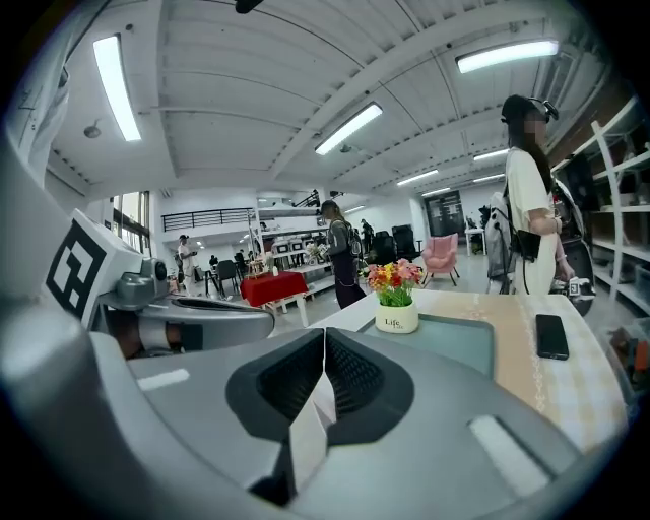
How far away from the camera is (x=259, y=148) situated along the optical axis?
230.4 cm

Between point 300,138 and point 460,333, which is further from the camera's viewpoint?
point 300,138

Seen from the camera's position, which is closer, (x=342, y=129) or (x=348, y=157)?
(x=342, y=129)

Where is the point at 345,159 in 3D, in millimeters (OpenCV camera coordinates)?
(460, -2208, 3246)

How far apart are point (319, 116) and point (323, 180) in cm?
238.1

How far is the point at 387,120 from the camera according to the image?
1960mm

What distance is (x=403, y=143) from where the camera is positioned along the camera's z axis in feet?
8.479

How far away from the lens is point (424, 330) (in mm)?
358

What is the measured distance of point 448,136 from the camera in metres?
2.234

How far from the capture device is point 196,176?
245.5cm

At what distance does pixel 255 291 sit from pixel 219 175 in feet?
9.366

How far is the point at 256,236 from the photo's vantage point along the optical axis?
2604mm

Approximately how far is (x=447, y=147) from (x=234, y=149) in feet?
15.182

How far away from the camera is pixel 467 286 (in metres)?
1.966

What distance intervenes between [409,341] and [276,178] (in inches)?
150.43

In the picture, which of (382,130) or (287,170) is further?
(287,170)

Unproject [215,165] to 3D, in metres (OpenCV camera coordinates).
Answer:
(-2.144, -1.744, 2.366)

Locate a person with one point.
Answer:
[529,214]
